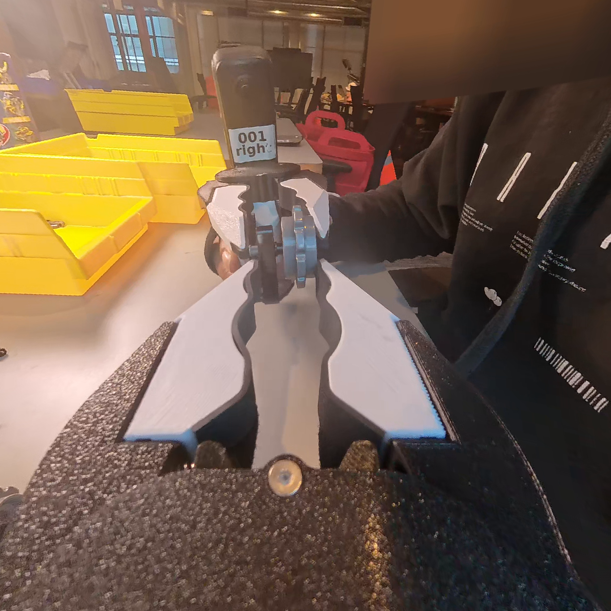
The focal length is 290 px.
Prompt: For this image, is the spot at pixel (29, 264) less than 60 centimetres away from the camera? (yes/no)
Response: Yes

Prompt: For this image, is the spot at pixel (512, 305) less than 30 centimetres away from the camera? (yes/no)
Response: Yes

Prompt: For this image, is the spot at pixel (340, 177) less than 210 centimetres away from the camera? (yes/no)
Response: Yes

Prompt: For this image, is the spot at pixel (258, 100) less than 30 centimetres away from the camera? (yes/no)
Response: Yes

